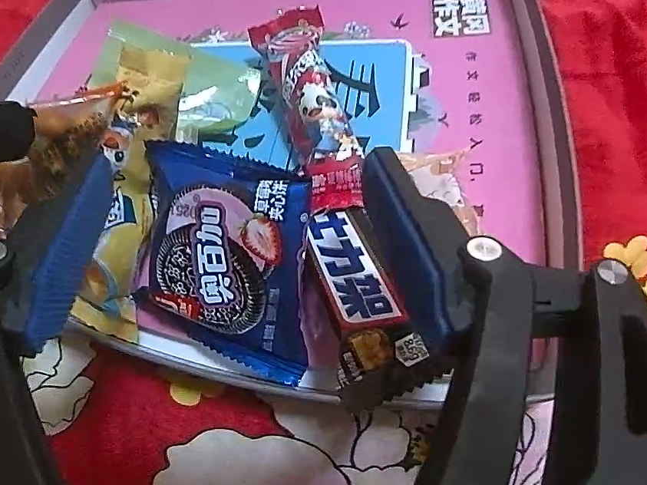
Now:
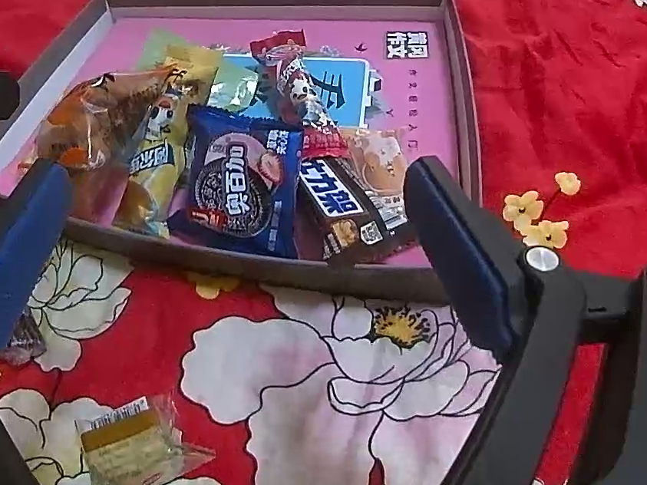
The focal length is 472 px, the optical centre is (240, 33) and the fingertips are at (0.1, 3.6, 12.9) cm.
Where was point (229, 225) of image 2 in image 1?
[206, 317]
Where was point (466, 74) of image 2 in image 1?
[547, 52]
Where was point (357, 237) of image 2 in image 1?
[389, 357]
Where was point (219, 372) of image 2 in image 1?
out of view
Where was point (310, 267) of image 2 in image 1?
[319, 395]
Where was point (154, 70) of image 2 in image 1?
[103, 90]
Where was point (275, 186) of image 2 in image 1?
[270, 267]
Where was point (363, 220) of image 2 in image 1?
[400, 330]
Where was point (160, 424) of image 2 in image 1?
out of view
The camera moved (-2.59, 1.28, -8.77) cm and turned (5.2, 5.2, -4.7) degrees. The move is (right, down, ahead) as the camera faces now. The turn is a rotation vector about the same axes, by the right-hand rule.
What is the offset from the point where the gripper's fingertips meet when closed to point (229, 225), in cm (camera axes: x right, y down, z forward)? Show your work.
Match in image 1: (206, 317)
Lens distortion: too large to triangulate
Depth ~ 21.4 cm
Right of the camera ~ -0.5 cm
Down from the camera ~ 9.2 cm
From the fingertips = (right, down, depth) - fingertips = (-0.5, 9.2, 21.4) - (0.1, 3.6, 12.9) = (-0.6, 5.6, 8.5) cm
If I closed now, would that point be between the fingertips? no
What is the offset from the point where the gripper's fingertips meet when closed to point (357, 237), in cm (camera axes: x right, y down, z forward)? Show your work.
Match in image 1: (389, 357)
Lens distortion: too large to triangulate
Depth ~ 18.5 cm
Right of the camera ~ 5.0 cm
Down from the camera ~ 8.8 cm
From the fingertips = (right, down, depth) - fingertips = (5.0, 8.8, 18.5) - (0.1, 3.6, 12.9) = (4.9, 5.2, 5.6) cm
If I closed now, would that point be between the fingertips? no
